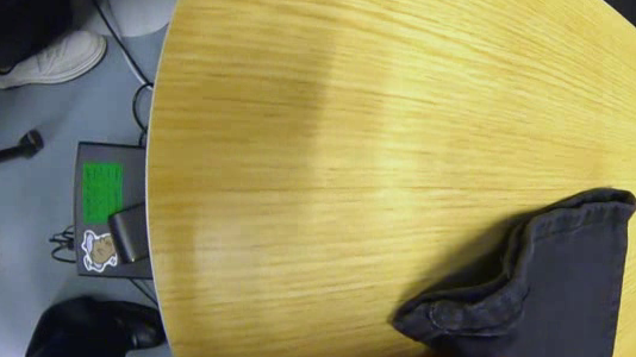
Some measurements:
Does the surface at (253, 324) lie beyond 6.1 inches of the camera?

no

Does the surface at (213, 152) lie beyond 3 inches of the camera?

yes

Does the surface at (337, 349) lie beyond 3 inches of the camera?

yes

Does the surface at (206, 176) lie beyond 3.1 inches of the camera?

yes

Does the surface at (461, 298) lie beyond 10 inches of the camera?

no

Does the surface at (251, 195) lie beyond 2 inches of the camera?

yes

